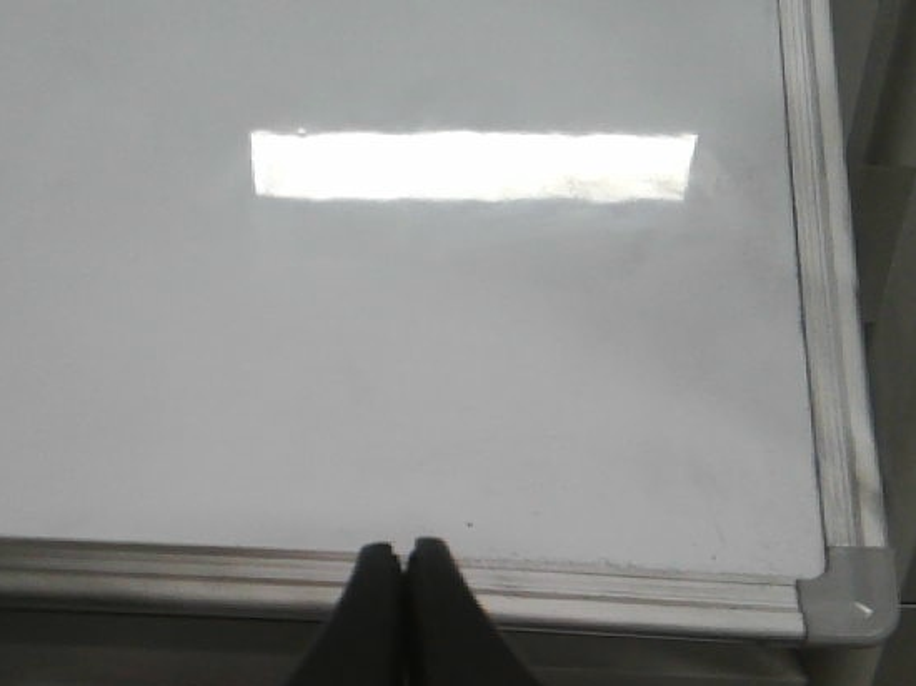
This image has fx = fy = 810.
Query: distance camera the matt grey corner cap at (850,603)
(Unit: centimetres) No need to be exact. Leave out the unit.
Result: 26
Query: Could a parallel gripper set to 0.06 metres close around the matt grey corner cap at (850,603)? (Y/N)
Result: Y
